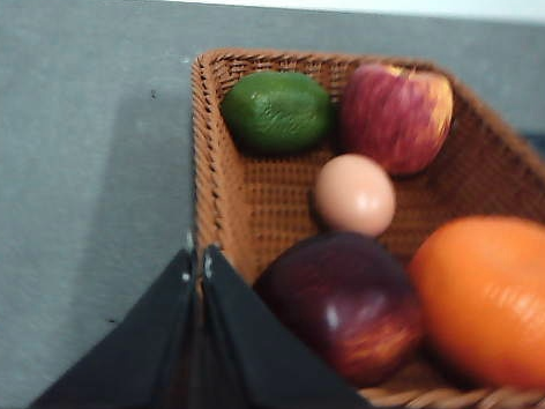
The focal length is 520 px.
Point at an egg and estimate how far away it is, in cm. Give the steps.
Location: (355, 194)
Edge pixels: (313, 186), (397, 202)
Apparent size = √((397 - 313)² + (202 - 186)²) = 86 px
Physical size ≈ 4.7 cm
Depth = focal length × physical size / apparent size = 520 × 4.7 / 86 = 28.4 cm
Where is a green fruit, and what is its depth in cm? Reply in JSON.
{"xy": [277, 110], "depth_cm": 34.7}
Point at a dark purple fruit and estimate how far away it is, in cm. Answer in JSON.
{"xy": [344, 305], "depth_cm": 19.3}
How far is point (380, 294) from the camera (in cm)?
19.8
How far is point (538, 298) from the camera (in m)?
0.200
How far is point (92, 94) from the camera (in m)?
0.468
